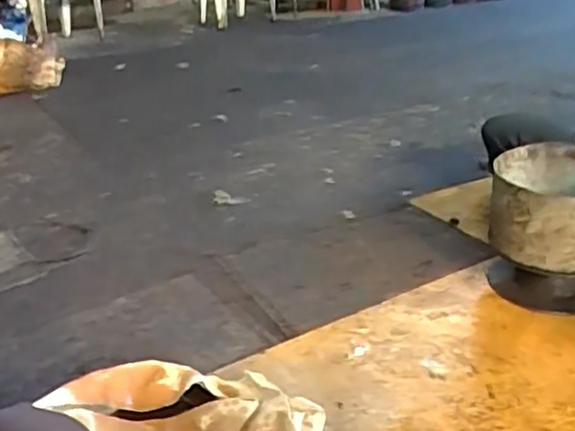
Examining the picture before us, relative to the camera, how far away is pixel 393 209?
1793 mm

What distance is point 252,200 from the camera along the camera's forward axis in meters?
1.865

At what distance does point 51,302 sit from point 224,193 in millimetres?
618

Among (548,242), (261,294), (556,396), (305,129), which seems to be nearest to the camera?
(556,396)

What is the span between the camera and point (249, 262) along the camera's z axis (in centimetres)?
161.3

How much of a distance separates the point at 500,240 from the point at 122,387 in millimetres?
860

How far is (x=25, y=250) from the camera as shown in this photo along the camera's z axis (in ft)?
5.225

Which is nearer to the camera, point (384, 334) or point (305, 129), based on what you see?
point (384, 334)

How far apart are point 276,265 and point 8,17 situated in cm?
147.5

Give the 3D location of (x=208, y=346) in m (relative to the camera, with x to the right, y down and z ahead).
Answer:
(-0.167, 0.276, 1.321)

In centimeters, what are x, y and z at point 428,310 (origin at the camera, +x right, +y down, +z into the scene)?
(31.0, 21.1, 141.8)

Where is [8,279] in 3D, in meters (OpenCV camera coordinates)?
(-0.675, 0.154, 1.497)

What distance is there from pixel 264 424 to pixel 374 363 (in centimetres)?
35.6

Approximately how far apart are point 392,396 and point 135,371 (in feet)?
1.571

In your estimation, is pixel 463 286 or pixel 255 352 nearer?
pixel 255 352

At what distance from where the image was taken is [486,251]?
5.187 feet

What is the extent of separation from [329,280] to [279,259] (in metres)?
0.152

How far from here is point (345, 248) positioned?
5.459 ft

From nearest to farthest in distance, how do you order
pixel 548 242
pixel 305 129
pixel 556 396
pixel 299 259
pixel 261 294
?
pixel 556 396
pixel 548 242
pixel 261 294
pixel 299 259
pixel 305 129

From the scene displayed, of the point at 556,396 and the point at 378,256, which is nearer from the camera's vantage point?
the point at 556,396

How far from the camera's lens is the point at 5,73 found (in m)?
2.163

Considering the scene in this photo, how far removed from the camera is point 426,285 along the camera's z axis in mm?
1494

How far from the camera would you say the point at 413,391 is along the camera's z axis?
3.967 feet
